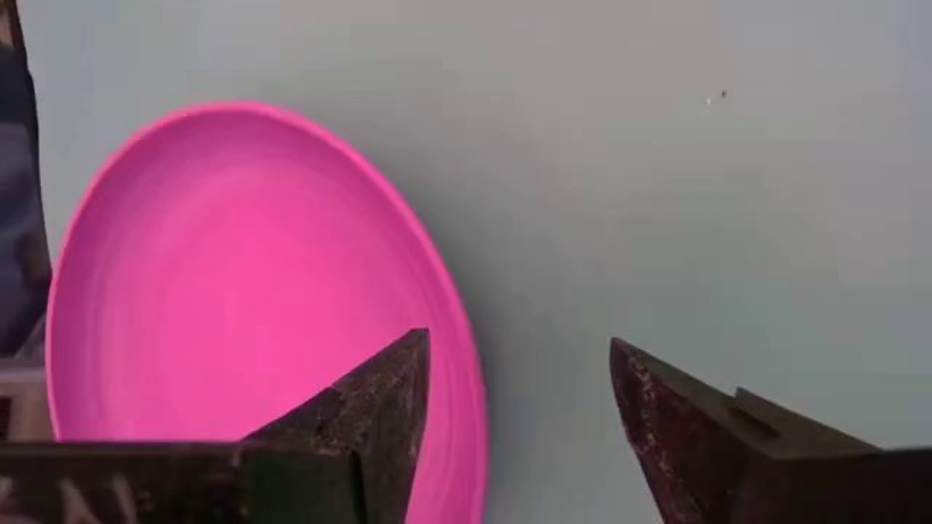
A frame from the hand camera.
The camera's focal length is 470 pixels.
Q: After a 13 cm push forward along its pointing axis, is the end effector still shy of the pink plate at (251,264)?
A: no
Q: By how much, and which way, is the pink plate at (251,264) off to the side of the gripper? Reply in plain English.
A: Looks like 9.8 cm left.
